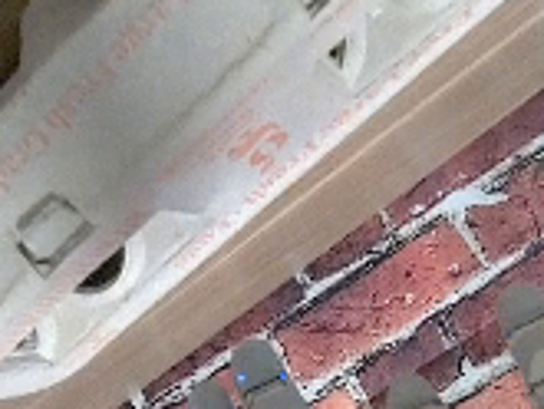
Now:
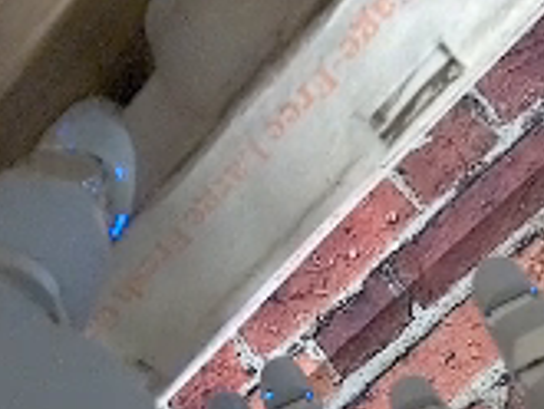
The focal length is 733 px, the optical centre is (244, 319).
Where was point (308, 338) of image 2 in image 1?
[351, 373]
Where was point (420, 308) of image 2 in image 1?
[470, 365]
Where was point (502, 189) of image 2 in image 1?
out of view
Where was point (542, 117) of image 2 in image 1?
out of view
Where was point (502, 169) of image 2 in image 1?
out of view
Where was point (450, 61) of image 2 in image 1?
out of view
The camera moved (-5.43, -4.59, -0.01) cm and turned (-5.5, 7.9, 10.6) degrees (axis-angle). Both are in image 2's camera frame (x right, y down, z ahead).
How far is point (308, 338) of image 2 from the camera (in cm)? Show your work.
In image 1: (351, 373)
Lens distortion: small
Corrected for the turn = (351, 373) rotated by (5.5, -7.9, -10.6) degrees = (251, 292)
Shift in x = 251 - 308 = -57 px
Pixels from centre = 251 - 244 = 7 px
Depth = (focal length * move right - pixels from centre * move ahead) / shift = (733 * (-5.43) - 7 * (-0.01)) / (-57) = (-3980.19 - (-0.07)) / (-57) = -3980.12 / (-57) = 69.8 cm
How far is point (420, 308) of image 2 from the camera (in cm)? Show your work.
In image 1: (470, 365)
Lens distortion: small
Corrected for the turn = (470, 365) rotated by (5.5, -7.9, -10.6) degrees = (362, 263)
Shift in x = 362 - 420 = -58 px
Pixels from centre = 362 - 244 = 118 px
Depth = (focal length * move right - pixels from centre * move ahead) / shift = (733 * (-5.43) - 118 * (-0.01)) / (-58) = (-3980.19 - (-1.18)) / (-58) = -3979.01 / (-58) = 68.6 cm
